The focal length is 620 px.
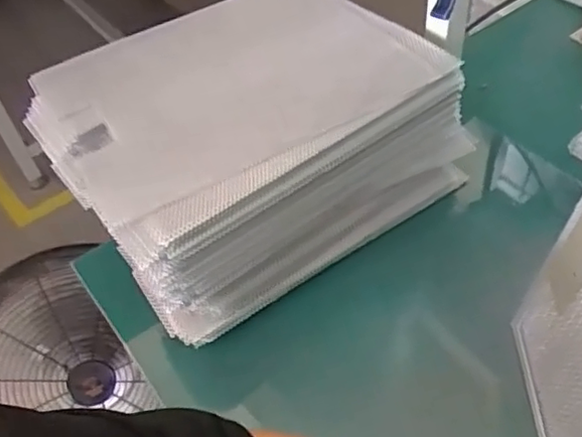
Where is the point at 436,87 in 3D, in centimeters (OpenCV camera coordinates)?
(13.9, -12.5, 58.7)

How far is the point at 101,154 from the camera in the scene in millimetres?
594

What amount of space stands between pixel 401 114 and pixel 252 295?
221mm

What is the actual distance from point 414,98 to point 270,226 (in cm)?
18.2

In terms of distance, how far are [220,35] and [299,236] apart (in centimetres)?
23.5

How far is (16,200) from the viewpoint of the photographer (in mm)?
1753

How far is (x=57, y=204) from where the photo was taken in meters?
1.773

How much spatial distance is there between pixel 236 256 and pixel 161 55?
259mm

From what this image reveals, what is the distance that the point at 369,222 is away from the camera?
64.2 centimetres

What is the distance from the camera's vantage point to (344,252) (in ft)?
2.105

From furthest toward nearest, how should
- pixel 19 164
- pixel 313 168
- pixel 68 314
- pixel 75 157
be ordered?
1. pixel 19 164
2. pixel 68 314
3. pixel 75 157
4. pixel 313 168

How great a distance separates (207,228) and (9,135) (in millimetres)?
1388

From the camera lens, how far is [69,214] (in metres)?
1.776

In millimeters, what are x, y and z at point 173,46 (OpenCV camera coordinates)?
(-124, -182, 664)

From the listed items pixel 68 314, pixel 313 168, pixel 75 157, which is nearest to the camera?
pixel 313 168

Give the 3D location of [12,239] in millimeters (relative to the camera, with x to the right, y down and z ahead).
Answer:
(-784, 59, 1772)

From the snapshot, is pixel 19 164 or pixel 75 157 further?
pixel 19 164

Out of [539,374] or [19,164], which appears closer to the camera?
[539,374]

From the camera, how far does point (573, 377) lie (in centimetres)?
56.3

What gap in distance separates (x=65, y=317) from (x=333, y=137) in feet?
2.393

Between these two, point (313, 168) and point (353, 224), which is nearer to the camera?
point (313, 168)

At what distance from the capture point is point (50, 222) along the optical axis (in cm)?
177.6

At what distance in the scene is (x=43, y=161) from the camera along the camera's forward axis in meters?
1.704
